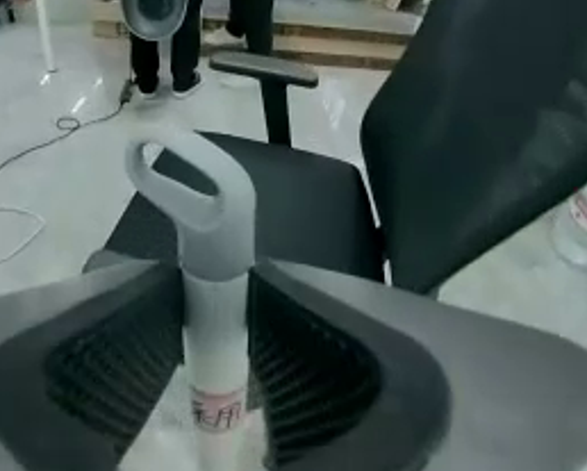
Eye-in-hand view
From where the picture was taken, the spot at column 278, row 19 is about 2.2 m away.
From the viewpoint of this photo, the spot at column 433, row 174 is 0.5 m away.
Of the spot at column 378, row 12 and the spot at column 103, row 137, the more distant from the viewpoint is the spot at column 378, row 12.
